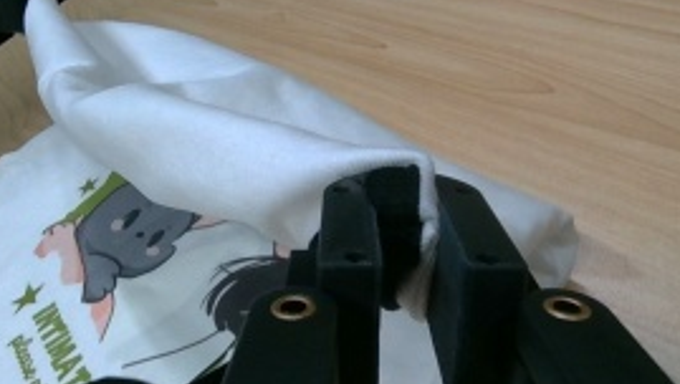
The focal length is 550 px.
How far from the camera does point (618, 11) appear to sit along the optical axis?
24.8 centimetres

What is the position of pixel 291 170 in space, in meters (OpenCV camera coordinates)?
(-0.010, -0.005, 0.116)

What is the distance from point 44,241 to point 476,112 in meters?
0.22

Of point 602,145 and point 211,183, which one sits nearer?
point 211,183

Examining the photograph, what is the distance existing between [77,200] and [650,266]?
10.66 inches

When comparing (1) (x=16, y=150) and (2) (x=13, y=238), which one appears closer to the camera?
(2) (x=13, y=238)

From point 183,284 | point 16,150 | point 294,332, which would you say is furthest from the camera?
point 16,150

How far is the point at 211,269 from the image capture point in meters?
0.23

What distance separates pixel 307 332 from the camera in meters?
0.07

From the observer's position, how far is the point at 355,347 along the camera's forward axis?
7.5cm

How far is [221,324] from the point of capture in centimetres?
20.8

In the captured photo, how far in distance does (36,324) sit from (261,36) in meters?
0.21

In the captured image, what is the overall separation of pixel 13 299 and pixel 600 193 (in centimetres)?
26.0

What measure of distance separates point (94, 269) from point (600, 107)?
0.754 ft

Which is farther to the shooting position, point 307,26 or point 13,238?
point 307,26

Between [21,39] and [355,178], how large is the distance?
544mm

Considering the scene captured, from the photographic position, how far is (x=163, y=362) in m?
0.20

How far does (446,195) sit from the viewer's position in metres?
0.09

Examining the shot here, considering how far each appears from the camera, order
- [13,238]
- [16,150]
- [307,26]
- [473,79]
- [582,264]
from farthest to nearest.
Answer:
[16,150], [307,26], [13,238], [473,79], [582,264]

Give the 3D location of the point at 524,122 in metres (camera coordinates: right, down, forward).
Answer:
(0.075, -0.029, 0.223)

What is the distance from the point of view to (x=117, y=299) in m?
0.24

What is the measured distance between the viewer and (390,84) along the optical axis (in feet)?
0.89

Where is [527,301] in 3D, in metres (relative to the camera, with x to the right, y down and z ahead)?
(0.025, 0.014, 0.072)
